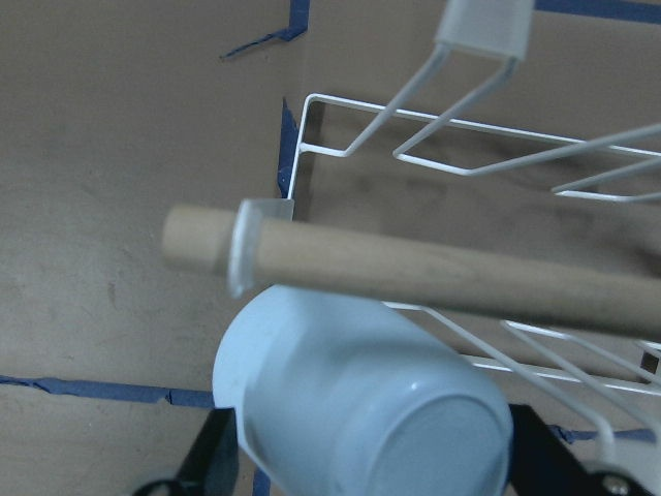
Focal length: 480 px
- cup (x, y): <360, 402>
